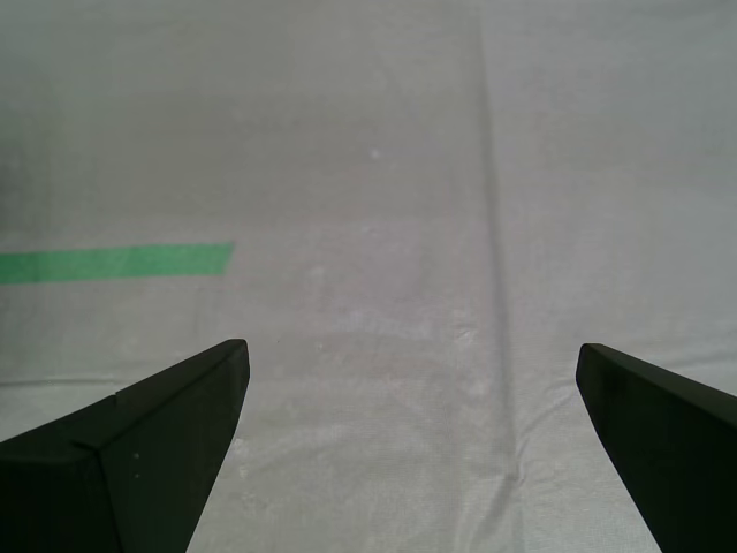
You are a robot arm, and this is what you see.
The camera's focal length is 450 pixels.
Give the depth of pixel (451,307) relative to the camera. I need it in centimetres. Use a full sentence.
Along the camera's viewing axis, pixel (451,307) is 27.4 centimeters out.
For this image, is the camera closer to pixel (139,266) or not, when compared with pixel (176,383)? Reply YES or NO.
NO
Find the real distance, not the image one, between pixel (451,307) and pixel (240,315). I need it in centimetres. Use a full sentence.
Taking depth into account, pixel (451,307) and pixel (240,315) are 12.9 centimeters apart.
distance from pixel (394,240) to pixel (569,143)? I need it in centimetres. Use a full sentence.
Measured point to point, pixel (394,240) and pixel (569,143) are 13.1 centimeters apart.
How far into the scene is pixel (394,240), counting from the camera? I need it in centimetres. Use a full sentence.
Pixel (394,240) appears at a camera distance of 27.7 centimeters.
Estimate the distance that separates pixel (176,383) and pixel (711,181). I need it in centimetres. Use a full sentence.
distance from pixel (176,383) to pixel (711,181) is roughly 34.1 centimeters
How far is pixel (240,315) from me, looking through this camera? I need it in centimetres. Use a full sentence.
The photo places pixel (240,315) at a depth of 26.8 centimeters.
